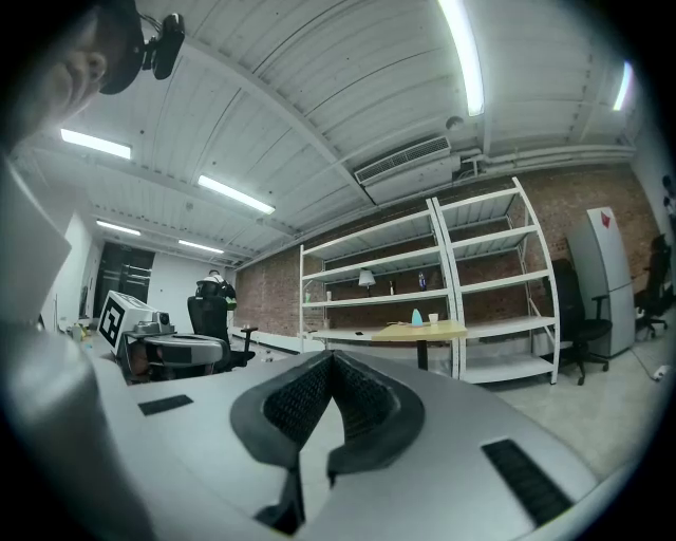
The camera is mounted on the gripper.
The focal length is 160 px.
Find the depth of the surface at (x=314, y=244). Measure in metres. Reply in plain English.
Approximately 3.37 m.
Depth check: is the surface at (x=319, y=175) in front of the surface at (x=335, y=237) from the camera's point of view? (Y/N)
Y.
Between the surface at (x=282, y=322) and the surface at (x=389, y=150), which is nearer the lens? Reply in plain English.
The surface at (x=389, y=150) is nearer the lens.
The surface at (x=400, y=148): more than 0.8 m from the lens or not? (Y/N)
Y.
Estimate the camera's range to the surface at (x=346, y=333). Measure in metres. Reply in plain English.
About 1.94 m.
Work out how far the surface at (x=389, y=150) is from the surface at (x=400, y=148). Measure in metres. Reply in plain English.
It's about 0.16 m.
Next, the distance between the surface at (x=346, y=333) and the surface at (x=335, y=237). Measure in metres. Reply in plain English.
~1.84 m
